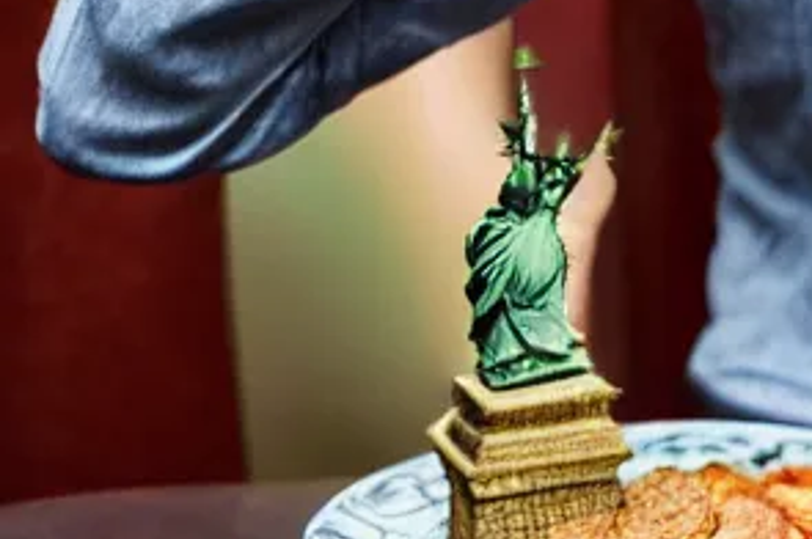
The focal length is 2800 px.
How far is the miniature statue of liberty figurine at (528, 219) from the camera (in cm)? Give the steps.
Edges: (530, 50), (497, 392)
Real span ≈ 13.2 cm
Span in the image = √((530 − 497)² + (392 − 50)²) = 344 px
Depth = focal length × real span / span in the image = 2800 × 13.2 / 344 = 107.4 cm
